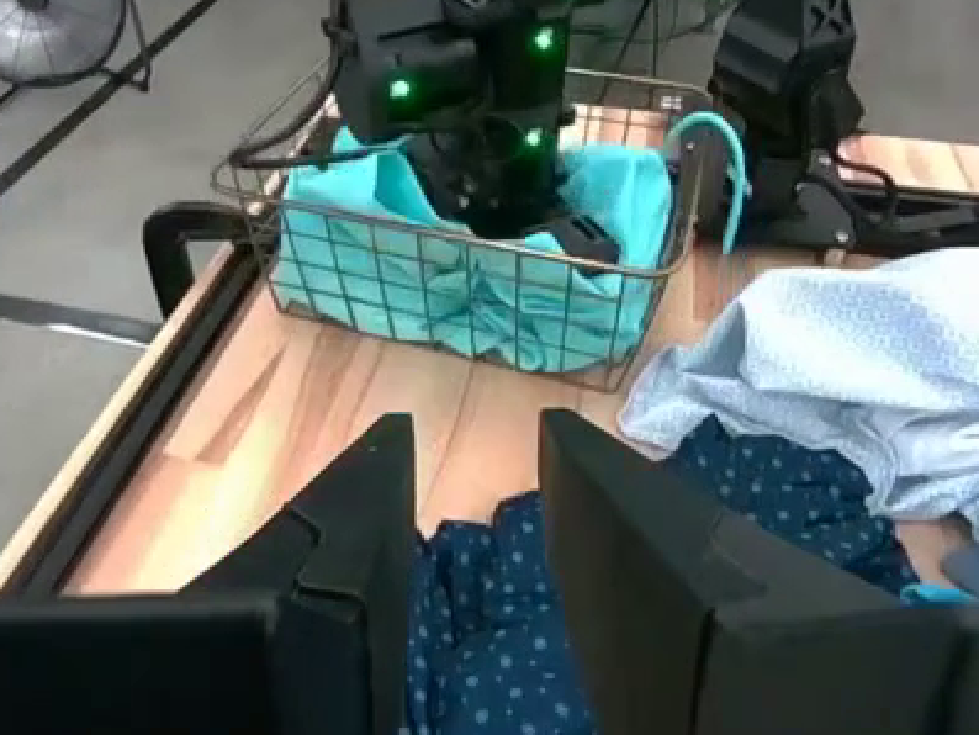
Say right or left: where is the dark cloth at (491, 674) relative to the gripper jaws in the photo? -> right
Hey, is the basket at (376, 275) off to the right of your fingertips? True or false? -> false
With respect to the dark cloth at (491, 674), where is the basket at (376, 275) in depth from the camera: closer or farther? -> farther
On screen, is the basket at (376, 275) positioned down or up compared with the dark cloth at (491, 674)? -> up
